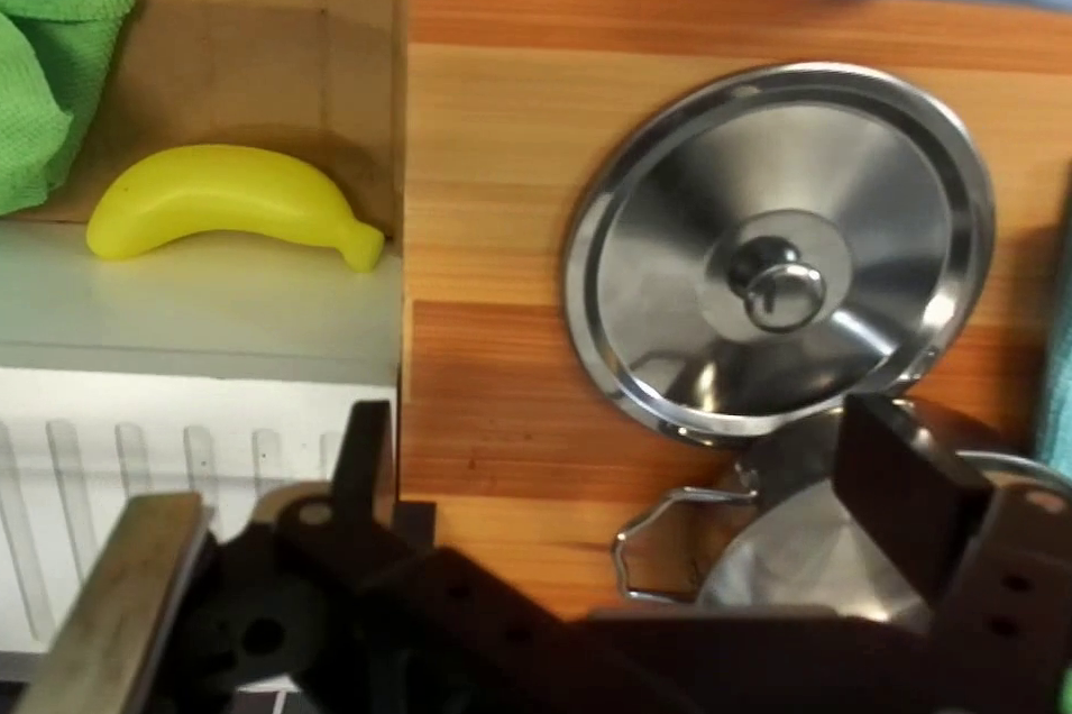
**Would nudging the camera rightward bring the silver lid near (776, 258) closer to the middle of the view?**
Yes

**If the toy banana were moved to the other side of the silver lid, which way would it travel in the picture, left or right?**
Right

